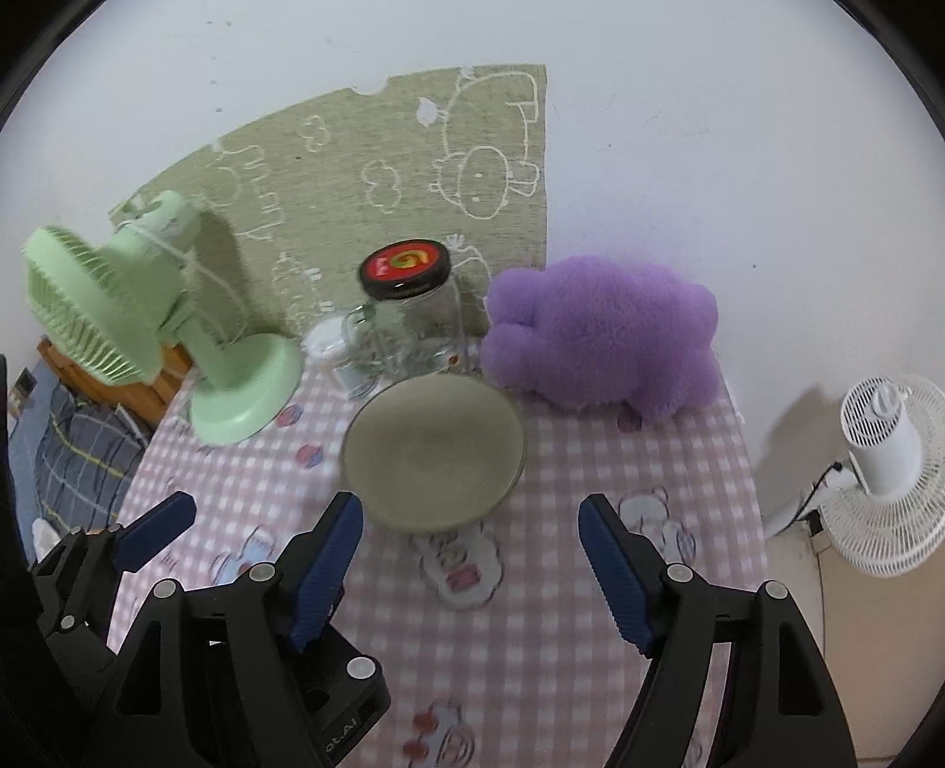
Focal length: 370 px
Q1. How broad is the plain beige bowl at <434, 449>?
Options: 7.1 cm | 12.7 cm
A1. 12.7 cm

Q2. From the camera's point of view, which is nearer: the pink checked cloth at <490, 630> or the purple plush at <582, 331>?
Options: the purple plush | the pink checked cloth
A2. the pink checked cloth

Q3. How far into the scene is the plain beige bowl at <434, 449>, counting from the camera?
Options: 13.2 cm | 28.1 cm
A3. 28.1 cm

